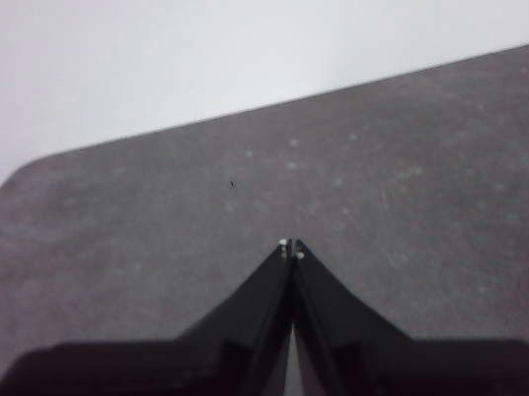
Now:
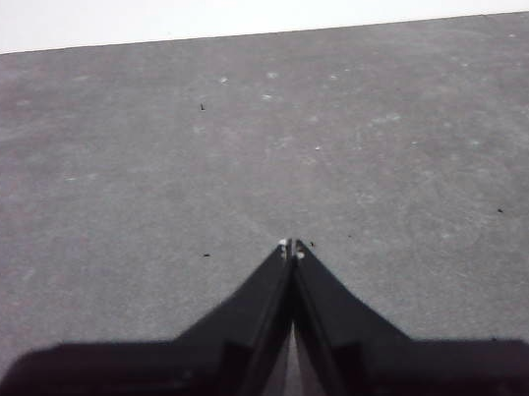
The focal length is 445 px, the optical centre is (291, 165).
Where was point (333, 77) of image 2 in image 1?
[353, 136]
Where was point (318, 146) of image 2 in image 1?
[345, 210]
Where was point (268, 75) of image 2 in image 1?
[291, 143]
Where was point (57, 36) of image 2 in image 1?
[95, 133]
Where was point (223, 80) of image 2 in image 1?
[249, 153]
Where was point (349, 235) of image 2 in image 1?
[386, 299]
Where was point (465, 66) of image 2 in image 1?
[481, 108]
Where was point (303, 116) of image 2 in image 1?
[328, 180]
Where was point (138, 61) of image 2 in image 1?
[169, 146]
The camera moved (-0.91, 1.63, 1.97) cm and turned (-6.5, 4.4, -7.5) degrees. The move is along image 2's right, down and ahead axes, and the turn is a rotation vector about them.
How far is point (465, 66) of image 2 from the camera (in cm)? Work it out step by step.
Match in image 1: (481, 108)
Lens distortion: small
Without the rotation = (481, 108) rotated by (6.5, -4.4, 7.5) degrees = (454, 81)
Parallax in y = 81 - 66 = 15 px
Pixels from centre = 81 - 165 = -84 px
Depth = (focal length × move down - pixels from centre × move ahead) / parallax = (445 × 1.63 - (-84) × 1.97) / 15 = (725.35 - (-165.48)) / 15 = 890.83 / 15 = 59.4 cm
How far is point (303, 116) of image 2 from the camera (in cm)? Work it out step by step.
Match in image 1: (328, 180)
Lens distortion: small
Without the rotation = (328, 180) rotated by (6.5, -4.4, 7.5) degrees = (295, 132)
Parallax in y = 132 - 116 = 16 px
Pixels from centre = 132 - 165 = -33 px
Depth = (focal length × move down - pixels from centre × move ahead) / parallax = (445 × 1.63 - (-33) × 1.97) / 16 = (725.35 - (-65.01)) / 16 = 790.36 / 16 = 49.4 cm
